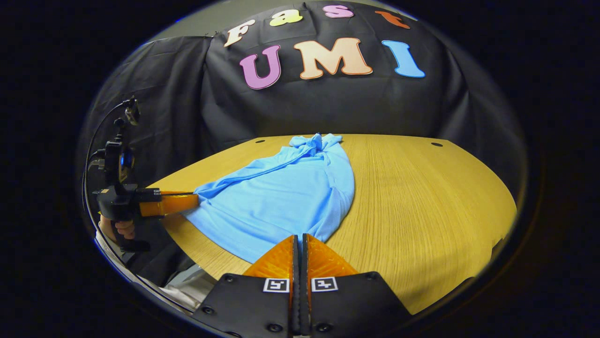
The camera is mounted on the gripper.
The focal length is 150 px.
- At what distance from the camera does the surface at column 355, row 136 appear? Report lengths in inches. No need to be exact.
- It's roughly 24 inches from the lens.
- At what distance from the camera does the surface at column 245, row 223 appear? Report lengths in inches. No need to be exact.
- It's roughly 7 inches from the lens.
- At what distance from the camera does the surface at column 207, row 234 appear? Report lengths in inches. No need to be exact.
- It's roughly 7 inches from the lens.
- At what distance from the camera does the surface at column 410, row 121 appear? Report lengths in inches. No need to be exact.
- It's roughly 21 inches from the lens.
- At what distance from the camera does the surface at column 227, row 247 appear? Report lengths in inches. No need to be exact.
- It's roughly 6 inches from the lens.
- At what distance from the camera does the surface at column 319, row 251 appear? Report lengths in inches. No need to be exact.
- It's roughly 4 inches from the lens.
